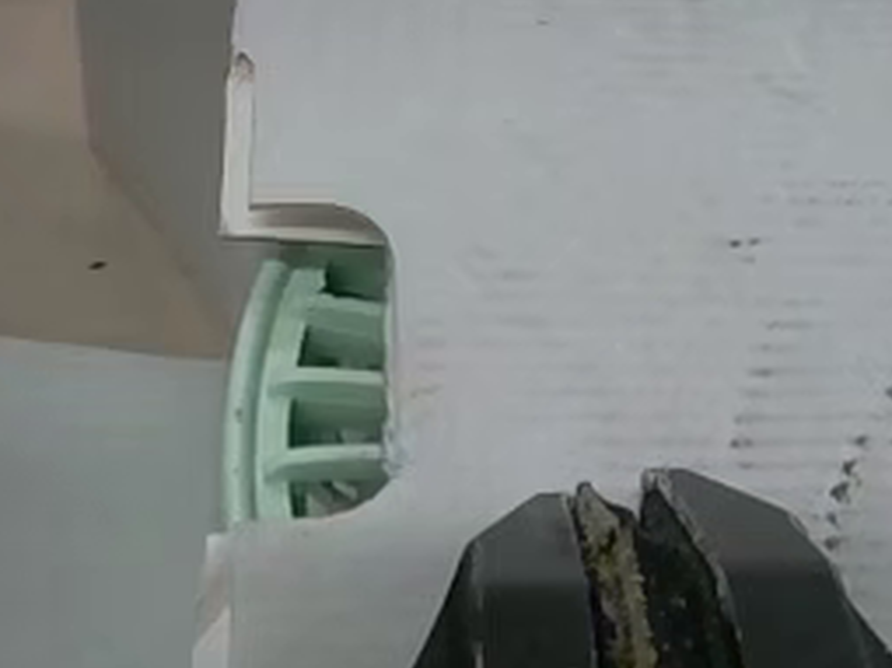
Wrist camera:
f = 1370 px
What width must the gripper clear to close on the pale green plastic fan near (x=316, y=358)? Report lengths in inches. 0.5 in
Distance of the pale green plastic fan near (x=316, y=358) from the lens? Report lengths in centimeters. 11.8 cm
